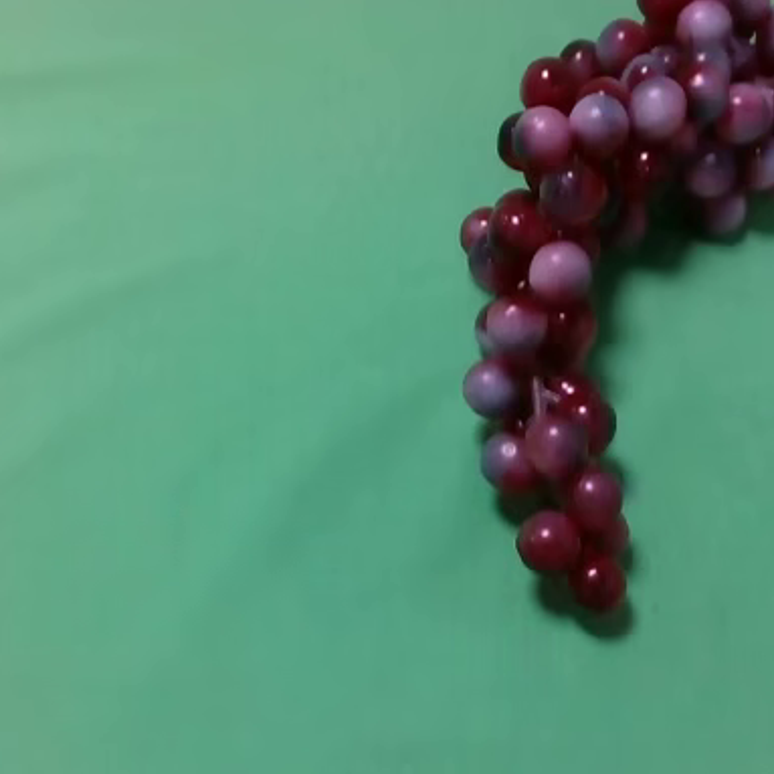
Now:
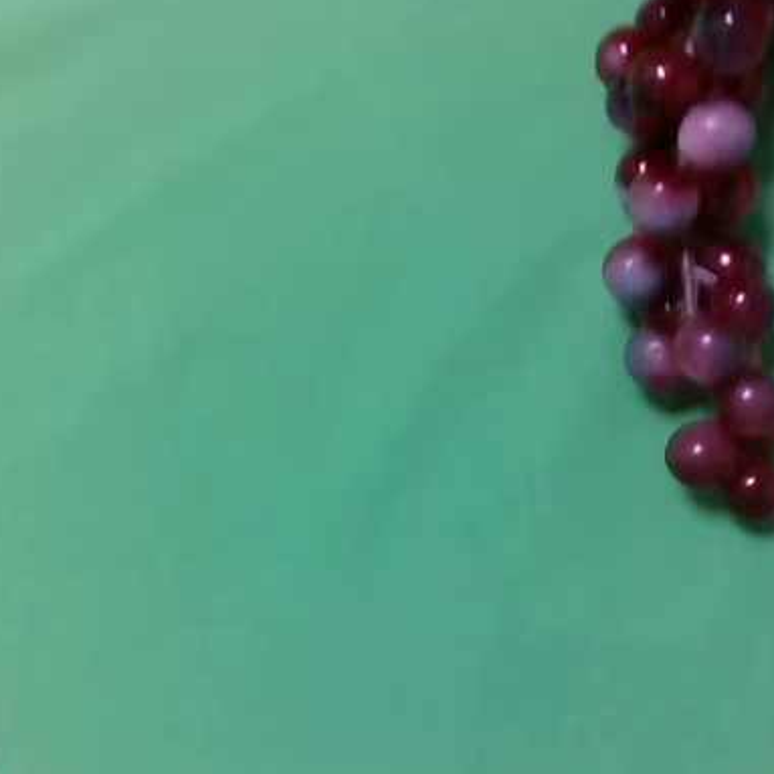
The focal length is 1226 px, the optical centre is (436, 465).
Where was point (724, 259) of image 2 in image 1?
[568, 388]
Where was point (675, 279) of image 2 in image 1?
[527, 398]
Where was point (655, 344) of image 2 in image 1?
[509, 445]
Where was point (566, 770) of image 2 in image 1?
out of view
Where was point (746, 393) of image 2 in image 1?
[588, 485]
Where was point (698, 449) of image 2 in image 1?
[546, 533]
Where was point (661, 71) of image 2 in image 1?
[516, 219]
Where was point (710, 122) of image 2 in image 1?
[555, 257]
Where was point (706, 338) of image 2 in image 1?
[553, 430]
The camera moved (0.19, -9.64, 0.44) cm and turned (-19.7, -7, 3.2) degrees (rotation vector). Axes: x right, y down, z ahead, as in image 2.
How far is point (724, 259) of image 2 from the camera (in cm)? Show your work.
Match in image 1: (568, 388)
Lens distortion: small
With the camera's turn undone = (568, 388) rotated by (19.7, 7, -3.2) degrees = (725, -83)
Shift in y = -83 - 259 = -342 px
Pixels from centre = -83 - 465 = -548 px
Depth = (focal length × move down - pixels from centre × move ahead) / shift = (1226 × (-9.64) - (-548) × 0.44) / (-342) = (-11818.64 - (-241.12)) / (-342) = -11577.52 / (-342) = 33.9 cm
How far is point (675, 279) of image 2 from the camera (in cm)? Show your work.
Match in image 1: (527, 398)
Lens distortion: small
With the camera's turn undone = (527, 398) rotated by (19.7, 7, -3.2) degrees = (679, -67)
Shift in y = -67 - 279 = -346 px
Pixels from centre = -67 - 465 = -532 px
Depth = (focal length × move down - pixels from centre × move ahead) / shift = (1226 × (-9.64) - (-532) × 0.44) / (-346) = (-11818.64 - (-234.08)) / (-346) = -11584.56 / (-346) = 33.5 cm
